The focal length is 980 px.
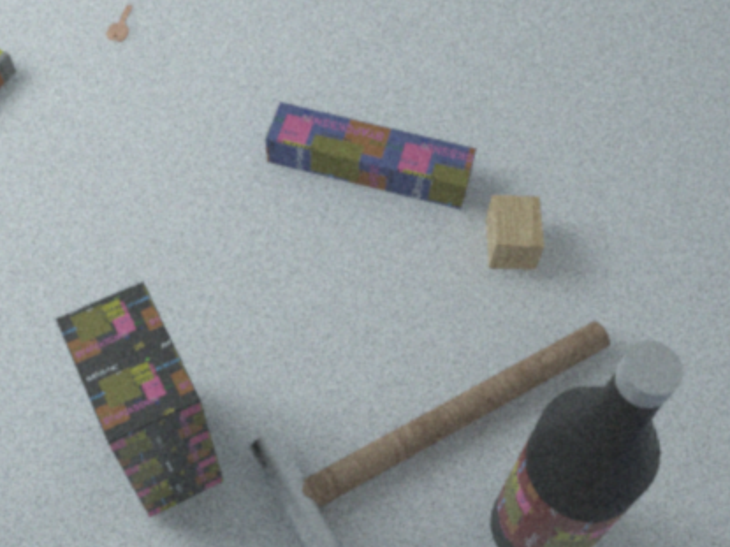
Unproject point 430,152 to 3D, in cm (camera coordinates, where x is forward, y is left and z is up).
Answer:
(88.2, -5.9, 10.9)

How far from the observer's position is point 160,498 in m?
0.73

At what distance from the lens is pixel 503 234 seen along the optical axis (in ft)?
2.75

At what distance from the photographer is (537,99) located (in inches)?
37.99

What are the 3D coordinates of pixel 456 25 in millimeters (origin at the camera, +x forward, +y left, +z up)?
(1009, -95, 256)

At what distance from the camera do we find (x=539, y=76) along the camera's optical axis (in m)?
0.98

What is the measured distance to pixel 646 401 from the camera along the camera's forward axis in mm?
498

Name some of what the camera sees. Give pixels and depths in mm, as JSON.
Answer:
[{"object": "bottle", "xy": [584, 463], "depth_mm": 564}, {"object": "box", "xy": [370, 155], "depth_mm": 877}, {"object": "hammer", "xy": [403, 444], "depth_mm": 761}]

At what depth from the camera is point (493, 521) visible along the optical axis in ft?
2.44

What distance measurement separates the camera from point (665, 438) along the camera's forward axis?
0.80 m

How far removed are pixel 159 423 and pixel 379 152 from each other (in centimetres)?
36.2

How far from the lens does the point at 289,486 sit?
29.14 inches
